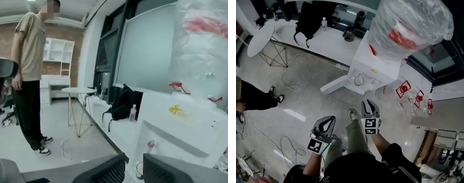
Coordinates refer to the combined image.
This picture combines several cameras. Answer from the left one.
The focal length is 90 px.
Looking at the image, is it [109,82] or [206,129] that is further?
[109,82]

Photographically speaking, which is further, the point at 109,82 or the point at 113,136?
the point at 109,82

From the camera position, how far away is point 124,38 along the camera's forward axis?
1723mm

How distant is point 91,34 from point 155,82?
2.47 m

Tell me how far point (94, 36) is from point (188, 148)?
3.15 metres

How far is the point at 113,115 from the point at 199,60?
3.615ft

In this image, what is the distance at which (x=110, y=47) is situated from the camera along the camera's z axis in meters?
2.18

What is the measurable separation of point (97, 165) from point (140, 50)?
1.53 meters

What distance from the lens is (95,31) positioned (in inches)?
101.03

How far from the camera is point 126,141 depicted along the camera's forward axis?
89.8 centimetres

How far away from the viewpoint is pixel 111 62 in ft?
6.01

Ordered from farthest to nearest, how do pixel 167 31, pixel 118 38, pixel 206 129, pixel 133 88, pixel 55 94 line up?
pixel 55 94
pixel 118 38
pixel 133 88
pixel 167 31
pixel 206 129

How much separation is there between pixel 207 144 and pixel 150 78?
111.3 centimetres

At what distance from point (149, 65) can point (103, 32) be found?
2249 millimetres

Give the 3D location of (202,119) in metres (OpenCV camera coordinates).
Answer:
(0.226, 0.063, 0.146)

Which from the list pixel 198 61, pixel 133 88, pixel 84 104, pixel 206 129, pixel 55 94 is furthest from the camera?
pixel 55 94

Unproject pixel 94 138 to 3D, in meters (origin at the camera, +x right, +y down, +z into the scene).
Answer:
(-0.358, 0.754, 1.339)

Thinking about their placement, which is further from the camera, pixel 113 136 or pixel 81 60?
pixel 81 60

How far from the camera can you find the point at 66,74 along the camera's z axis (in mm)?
3252

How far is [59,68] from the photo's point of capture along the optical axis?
3.12m

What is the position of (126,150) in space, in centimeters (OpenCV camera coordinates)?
(12.9, 70.7, 88.7)

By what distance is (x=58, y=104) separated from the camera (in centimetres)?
274.5

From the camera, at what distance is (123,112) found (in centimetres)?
118.7
